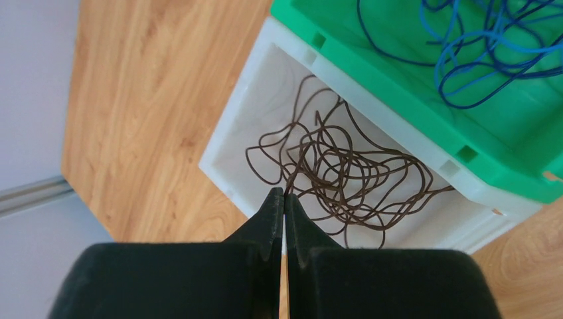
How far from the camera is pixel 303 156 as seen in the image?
24.3 centimetres

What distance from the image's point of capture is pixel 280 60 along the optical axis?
6.95 inches

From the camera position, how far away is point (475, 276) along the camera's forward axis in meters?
0.033

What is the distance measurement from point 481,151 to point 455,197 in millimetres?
92

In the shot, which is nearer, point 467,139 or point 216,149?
point 467,139

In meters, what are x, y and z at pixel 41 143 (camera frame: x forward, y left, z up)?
(0.475, 0.411, 0.032)

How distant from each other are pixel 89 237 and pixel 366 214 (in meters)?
0.514

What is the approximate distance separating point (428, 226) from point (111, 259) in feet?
0.714

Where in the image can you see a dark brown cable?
[345, 179]

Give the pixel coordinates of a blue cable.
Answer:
[478, 60]

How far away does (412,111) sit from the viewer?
13.2cm

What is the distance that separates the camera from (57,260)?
468 mm

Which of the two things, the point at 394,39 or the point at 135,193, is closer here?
the point at 394,39

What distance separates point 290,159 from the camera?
0.844 feet

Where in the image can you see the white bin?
(235, 123)

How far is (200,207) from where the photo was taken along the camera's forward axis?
35.7 cm

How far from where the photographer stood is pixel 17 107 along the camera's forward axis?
1.336 ft

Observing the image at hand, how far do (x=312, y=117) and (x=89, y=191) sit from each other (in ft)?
1.497

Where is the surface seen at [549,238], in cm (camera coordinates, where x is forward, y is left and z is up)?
(18.4, -17.1, -4.9)

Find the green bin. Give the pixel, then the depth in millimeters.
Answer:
[398, 100], 134 millimeters

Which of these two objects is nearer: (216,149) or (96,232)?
(216,149)
